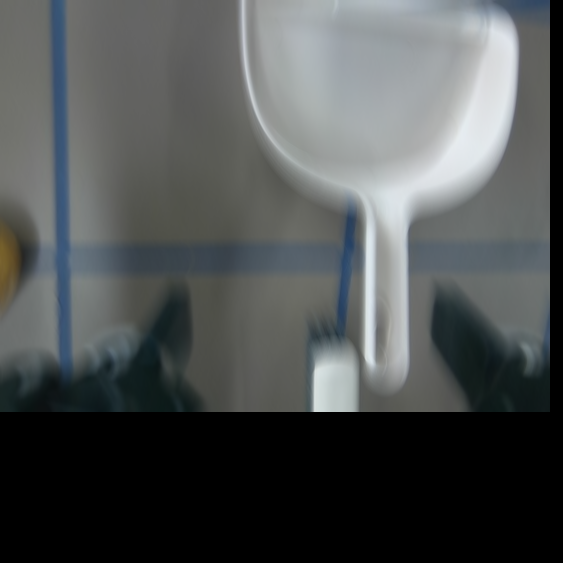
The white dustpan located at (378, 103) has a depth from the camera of 35.2 centimeters.
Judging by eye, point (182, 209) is 32.2 centimeters from the camera.
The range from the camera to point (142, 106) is 30.0 centimeters.
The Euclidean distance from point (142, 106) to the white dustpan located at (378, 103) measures 19.9 centimeters.
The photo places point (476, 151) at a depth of 34.4 centimeters.
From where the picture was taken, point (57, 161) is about 29.2 centimeters away.
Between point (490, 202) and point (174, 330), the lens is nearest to point (174, 330).
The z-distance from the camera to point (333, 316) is 35.9 centimeters.
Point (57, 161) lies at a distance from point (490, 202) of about 38.0 centimeters.
